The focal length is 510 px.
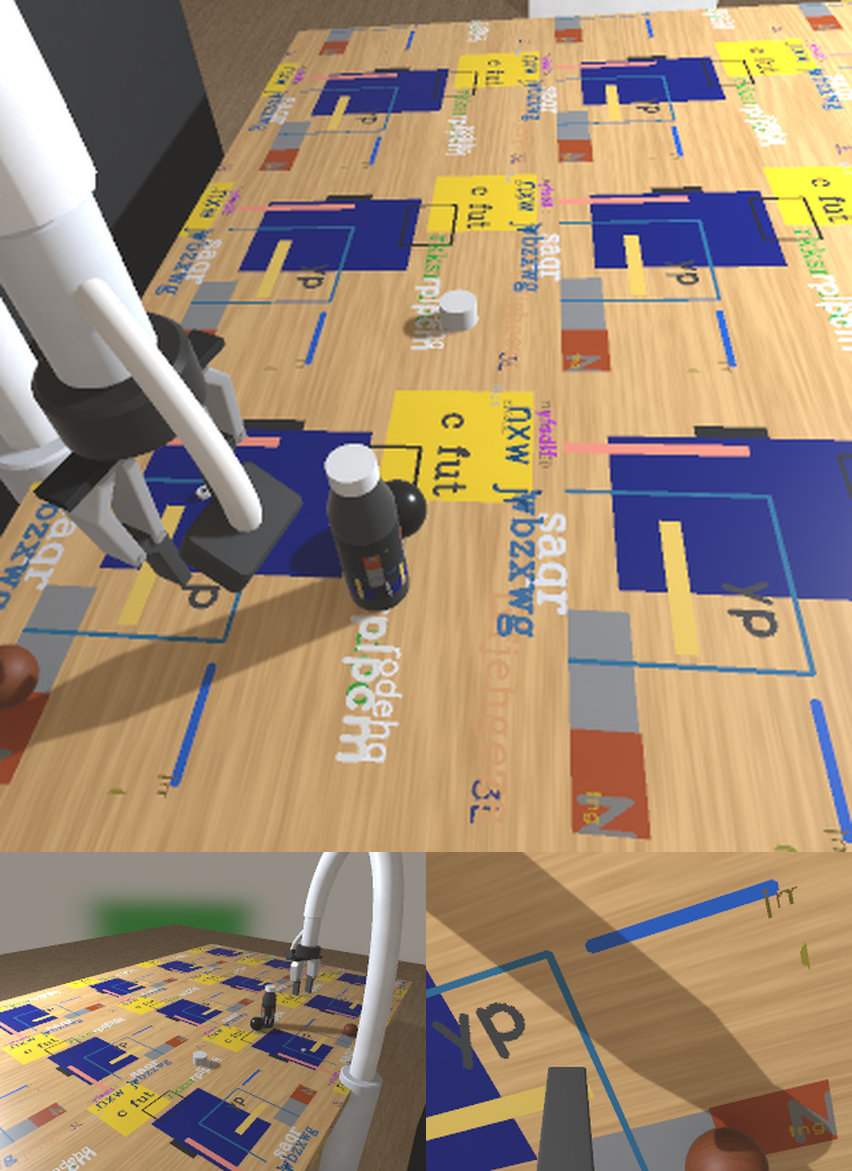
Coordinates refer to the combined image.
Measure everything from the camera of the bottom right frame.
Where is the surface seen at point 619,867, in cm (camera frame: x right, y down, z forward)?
(-0.7, -5.5, 19.5)

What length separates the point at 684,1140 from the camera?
0.270 meters

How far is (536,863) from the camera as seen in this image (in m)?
0.192

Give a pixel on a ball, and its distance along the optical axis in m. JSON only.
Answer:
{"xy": [726, 1170], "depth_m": 0.235}

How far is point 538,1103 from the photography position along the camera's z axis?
0.253 m

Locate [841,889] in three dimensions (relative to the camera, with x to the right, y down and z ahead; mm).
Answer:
(77, -47, 204)

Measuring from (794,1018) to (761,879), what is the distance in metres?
0.067

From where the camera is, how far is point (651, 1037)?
23.6 centimetres

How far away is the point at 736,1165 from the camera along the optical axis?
23.6cm

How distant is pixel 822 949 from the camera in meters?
0.217

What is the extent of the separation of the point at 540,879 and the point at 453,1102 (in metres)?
0.125

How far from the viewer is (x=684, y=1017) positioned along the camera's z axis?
23.1 cm

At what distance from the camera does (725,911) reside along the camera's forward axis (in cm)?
20.6
